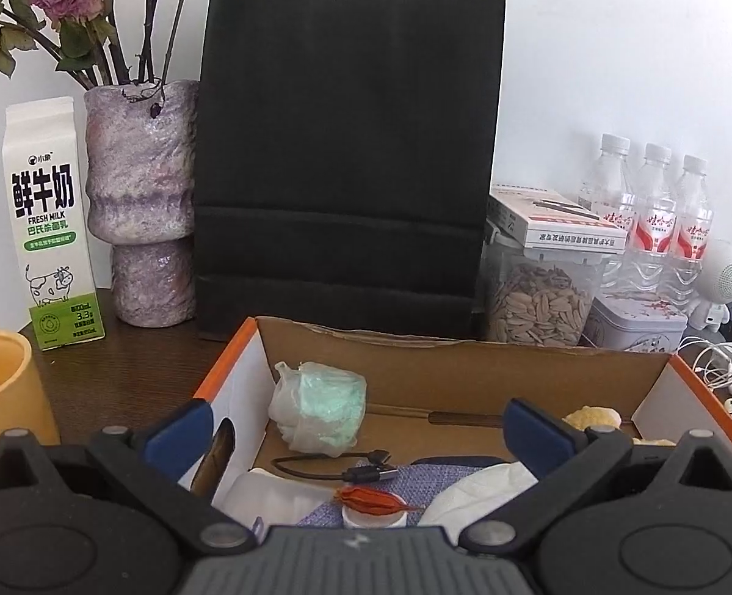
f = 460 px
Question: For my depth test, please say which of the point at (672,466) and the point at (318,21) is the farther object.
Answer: the point at (318,21)

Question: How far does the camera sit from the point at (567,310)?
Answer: 0.40 m

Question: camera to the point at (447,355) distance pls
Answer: 0.31 m

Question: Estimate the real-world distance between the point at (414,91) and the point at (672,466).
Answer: 0.34 m

